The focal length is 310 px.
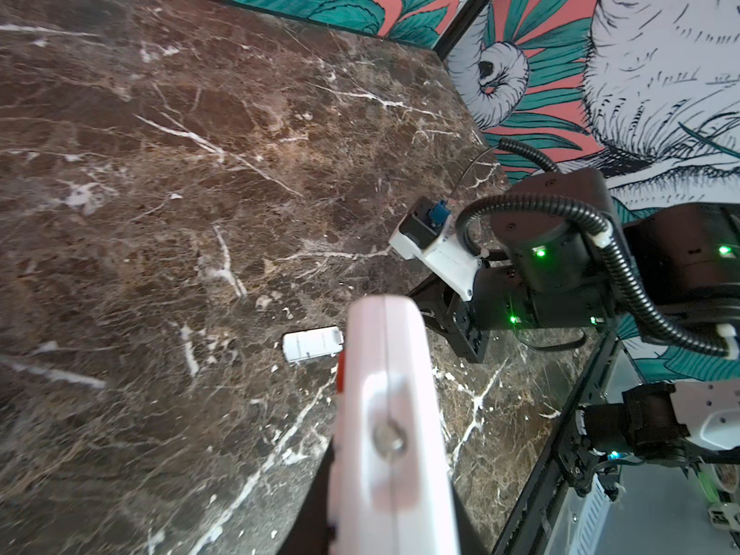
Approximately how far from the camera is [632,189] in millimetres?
593

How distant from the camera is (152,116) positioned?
0.31 metres

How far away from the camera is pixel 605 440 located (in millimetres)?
451

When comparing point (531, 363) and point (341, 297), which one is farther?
point (531, 363)

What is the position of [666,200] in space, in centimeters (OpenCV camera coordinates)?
(55.8, -13.5, 56.4)

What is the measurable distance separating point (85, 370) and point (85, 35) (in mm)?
299

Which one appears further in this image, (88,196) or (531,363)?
(531,363)

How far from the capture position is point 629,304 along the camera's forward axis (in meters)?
0.20

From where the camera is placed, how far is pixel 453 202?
531 millimetres

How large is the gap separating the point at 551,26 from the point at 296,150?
1.987 ft

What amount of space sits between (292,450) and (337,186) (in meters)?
0.28

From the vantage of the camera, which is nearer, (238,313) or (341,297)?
(238,313)

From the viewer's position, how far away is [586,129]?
0.62 metres

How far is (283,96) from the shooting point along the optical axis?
0.41 metres

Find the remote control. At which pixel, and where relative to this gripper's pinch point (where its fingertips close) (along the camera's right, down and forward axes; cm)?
(312,344), offset (-5.9, 1.4, 21.8)

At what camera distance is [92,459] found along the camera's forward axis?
0.695 feet

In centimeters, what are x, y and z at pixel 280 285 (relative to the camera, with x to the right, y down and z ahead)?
(-9.0, 0.7, 32.0)

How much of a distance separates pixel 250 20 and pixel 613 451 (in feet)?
2.53
